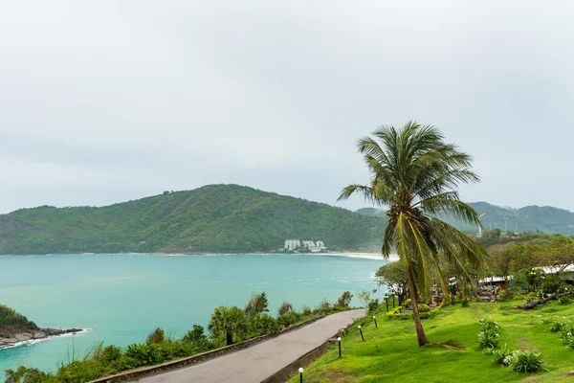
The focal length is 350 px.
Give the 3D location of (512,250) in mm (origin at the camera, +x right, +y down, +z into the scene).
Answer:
(20020, 5228, 31375)

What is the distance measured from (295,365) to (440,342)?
20.4 feet

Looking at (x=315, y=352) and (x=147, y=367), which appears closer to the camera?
(x=147, y=367)

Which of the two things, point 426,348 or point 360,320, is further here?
point 360,320

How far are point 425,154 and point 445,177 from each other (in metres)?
1.00

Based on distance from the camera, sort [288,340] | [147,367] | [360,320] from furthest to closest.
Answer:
[360,320] → [288,340] → [147,367]

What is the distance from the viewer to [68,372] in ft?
38.7

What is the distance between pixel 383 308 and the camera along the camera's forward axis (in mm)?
28812

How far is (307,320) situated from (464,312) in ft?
38.2

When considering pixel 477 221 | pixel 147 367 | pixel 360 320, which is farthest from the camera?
pixel 360 320

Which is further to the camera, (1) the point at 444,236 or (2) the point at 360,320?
(2) the point at 360,320

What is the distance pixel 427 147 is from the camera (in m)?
10.7

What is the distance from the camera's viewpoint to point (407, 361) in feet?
30.2

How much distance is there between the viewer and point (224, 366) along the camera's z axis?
1466 centimetres

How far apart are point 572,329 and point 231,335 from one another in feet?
47.7

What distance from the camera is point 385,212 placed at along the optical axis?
1102 cm

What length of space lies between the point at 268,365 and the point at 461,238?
9.52 m

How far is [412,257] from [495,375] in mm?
3561

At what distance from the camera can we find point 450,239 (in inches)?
399

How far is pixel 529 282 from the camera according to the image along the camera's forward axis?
81.6ft

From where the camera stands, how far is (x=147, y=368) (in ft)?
43.8

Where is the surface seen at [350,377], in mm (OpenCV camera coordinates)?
(1692, 4949, 9391)

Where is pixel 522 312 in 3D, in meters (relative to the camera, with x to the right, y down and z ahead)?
(10.82, 5.55, 16.20)
